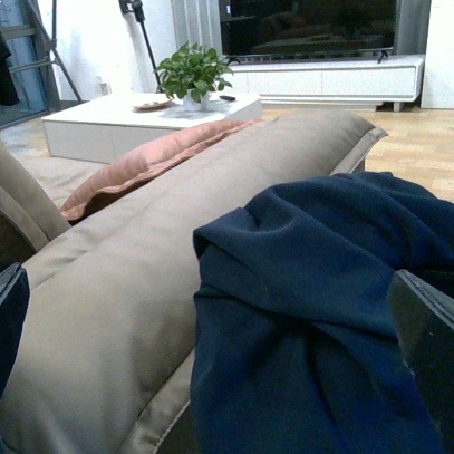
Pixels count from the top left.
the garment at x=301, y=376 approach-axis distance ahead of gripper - 9.0 centimetres
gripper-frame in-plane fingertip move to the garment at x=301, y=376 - Right: 7.1 centimetres; down: 14.8 centimetres
